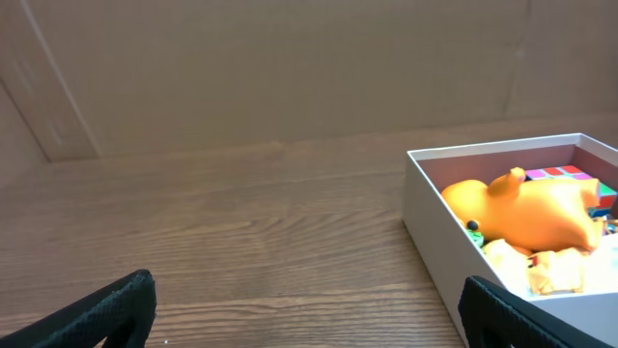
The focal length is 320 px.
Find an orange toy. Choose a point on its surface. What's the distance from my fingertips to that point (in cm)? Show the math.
Where the fingertips would meet: at (306, 286), depth ~ 9.5 cm
Orange toy: at (531, 213), depth ~ 26.7 cm
Forward = object depth - fingertip depth = 26.7 - 9.5 = 17.2 cm
Right of the fingertips ~ 19.1 cm
Down from the fingertips ~ -0.1 cm
Straight-line distance = sqrt(forward**2 + right**2 + down**2) = sqrt(17.2**2 + 19.1**2 + (-0.1)**2) = 25.7 cm
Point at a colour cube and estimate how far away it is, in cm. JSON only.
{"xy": [570, 170], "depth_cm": 33.5}
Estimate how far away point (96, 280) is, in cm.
33.6
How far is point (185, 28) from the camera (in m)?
0.508
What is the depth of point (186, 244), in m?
0.376
